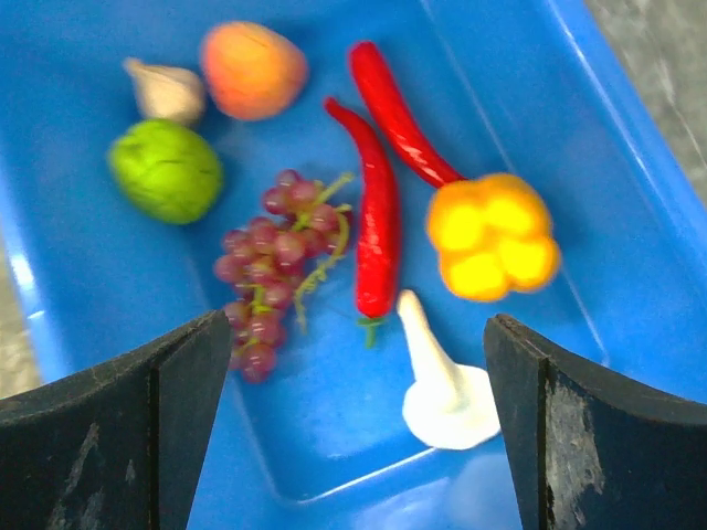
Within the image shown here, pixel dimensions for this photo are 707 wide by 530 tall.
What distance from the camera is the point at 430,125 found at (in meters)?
0.34

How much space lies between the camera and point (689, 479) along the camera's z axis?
5.3 centimetres

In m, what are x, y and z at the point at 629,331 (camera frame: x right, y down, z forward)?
(0.155, 0.038, 0.261)

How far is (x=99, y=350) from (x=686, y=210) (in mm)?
286

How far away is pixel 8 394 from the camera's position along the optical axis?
0.40 m

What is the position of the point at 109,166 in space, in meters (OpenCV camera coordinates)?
(-0.164, -0.067, 0.328)

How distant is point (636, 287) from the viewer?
23.4 centimetres

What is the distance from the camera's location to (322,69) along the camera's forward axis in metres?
0.36

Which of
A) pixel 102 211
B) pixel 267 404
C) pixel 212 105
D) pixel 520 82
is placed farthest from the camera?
pixel 212 105

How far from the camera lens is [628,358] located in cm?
27.4

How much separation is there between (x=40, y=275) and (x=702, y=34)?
1.412ft

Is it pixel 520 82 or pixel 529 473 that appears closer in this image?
pixel 529 473

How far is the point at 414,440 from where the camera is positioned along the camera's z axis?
31.6 centimetres

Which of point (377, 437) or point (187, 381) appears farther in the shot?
point (377, 437)

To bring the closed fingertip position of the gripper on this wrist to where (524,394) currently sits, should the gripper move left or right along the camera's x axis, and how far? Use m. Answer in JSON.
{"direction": "right", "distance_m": 0.038}

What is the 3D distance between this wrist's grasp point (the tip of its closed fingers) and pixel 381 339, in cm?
17.9

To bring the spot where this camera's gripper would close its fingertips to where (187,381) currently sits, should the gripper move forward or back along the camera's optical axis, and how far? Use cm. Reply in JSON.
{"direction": "back", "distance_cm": 3.2}

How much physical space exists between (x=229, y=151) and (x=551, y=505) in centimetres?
33.3

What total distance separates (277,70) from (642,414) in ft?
1.01

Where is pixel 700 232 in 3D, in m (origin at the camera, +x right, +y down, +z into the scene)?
(0.137, -0.013, 0.181)

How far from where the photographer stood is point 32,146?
0.28m

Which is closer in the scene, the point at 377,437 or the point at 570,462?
the point at 570,462

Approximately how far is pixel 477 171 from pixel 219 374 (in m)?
0.24

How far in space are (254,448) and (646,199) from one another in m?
0.28

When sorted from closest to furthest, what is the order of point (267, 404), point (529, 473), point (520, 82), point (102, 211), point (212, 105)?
1. point (529, 473)
2. point (520, 82)
3. point (102, 211)
4. point (267, 404)
5. point (212, 105)

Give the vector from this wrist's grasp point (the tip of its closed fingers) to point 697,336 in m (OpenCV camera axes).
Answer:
(0.149, 0.013, 0.051)

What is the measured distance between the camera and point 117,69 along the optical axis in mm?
337
